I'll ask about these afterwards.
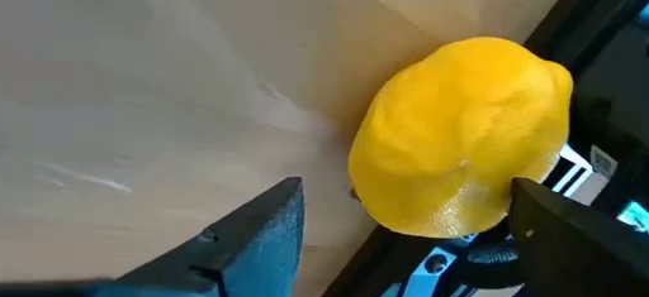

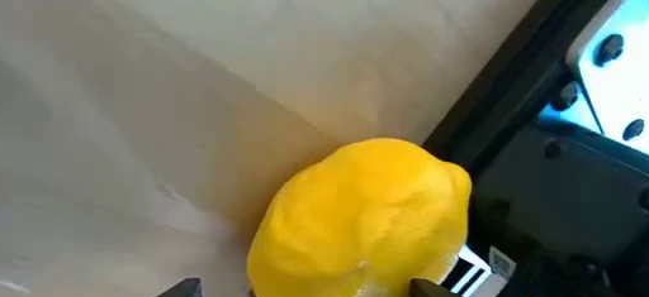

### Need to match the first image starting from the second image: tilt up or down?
down

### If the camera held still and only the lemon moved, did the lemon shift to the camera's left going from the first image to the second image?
yes

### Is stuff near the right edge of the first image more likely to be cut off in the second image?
no

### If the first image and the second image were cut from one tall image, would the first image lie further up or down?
down

